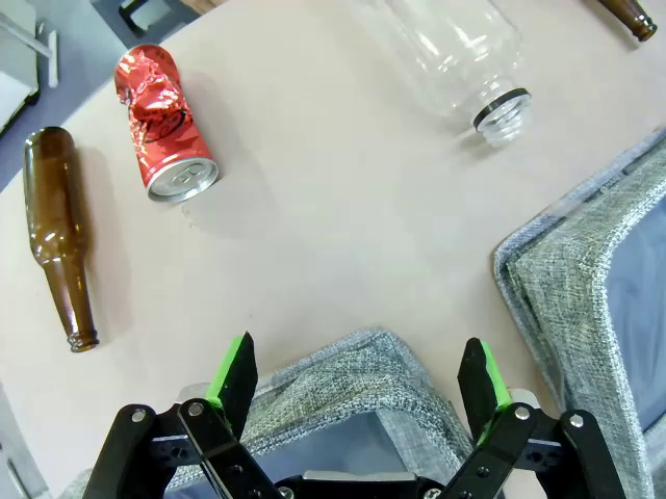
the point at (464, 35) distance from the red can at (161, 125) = 23.5 cm
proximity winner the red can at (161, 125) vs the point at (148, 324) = the red can at (161, 125)
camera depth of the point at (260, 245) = 25.9 cm
